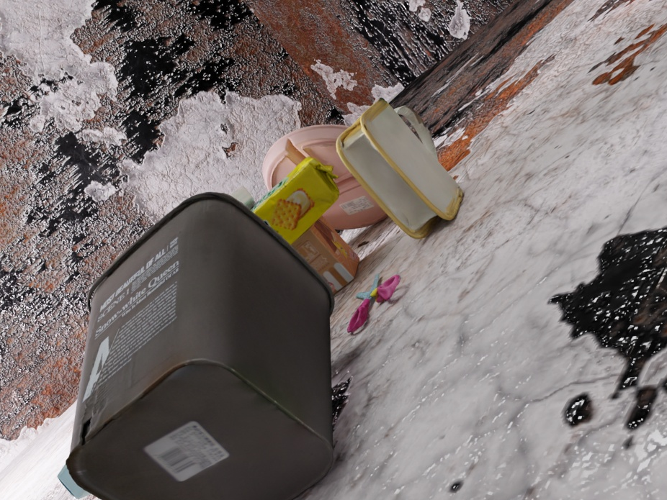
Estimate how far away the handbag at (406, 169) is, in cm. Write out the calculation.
Opposite edges: (364, 112), (451, 220)
Real size ≈ 17.5 cm
Apparent size = √((451 − 364)² + (220 − 112)²) = 139 px
Focal length ≈ 660 px
Distance = focal length × real size / apparent size = 660 × 17.5 / 139 = 83.1 cm
